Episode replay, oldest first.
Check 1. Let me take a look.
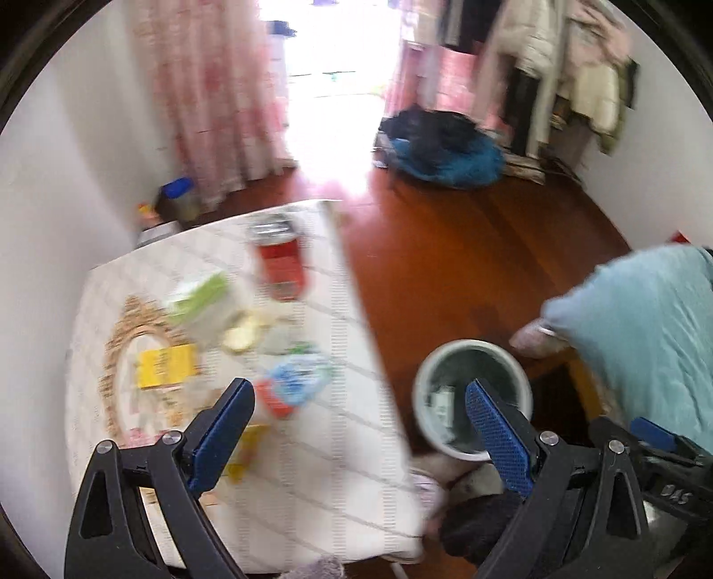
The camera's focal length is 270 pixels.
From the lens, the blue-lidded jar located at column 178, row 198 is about 97.2 cm away.
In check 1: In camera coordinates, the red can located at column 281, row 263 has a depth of 31.2 cm.
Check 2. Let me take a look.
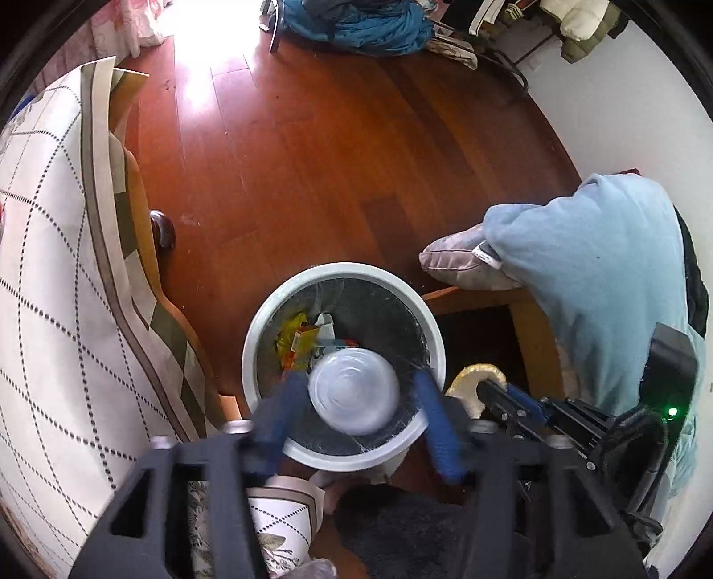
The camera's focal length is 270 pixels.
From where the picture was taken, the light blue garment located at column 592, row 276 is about 17.0 cm away.
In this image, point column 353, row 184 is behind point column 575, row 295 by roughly 46.2 cm.
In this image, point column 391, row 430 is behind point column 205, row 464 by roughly 27.8 cm.
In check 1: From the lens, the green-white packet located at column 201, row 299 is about 29.4 cm away.
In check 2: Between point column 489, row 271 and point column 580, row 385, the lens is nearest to point column 580, row 385.
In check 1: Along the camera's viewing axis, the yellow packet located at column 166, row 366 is 30.8 cm out.
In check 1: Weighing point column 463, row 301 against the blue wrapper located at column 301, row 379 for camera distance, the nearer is the blue wrapper located at column 301, row 379.
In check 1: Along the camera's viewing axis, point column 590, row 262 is 106.3 cm out.
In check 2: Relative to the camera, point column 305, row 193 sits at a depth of 59.8 cm.
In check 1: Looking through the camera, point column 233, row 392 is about 9.5 cm away.
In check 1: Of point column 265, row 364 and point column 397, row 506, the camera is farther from point column 265, row 364.
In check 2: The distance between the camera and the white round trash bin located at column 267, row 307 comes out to 28.1 cm.
